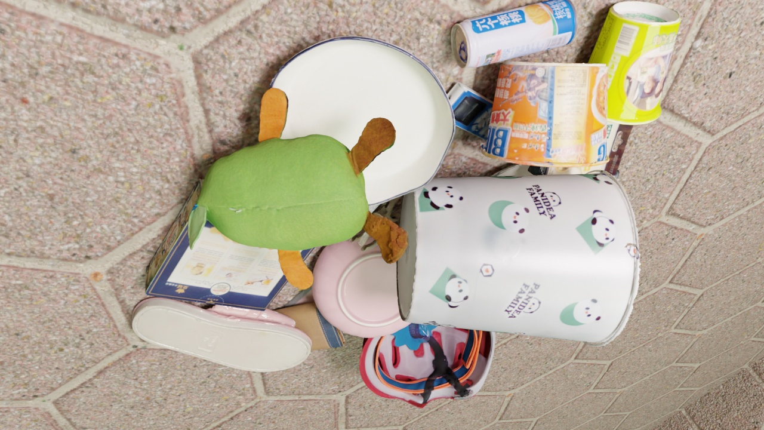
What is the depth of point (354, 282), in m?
0.811
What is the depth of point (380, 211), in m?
0.766
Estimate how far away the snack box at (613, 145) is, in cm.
77.4
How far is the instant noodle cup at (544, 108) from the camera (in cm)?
65.6
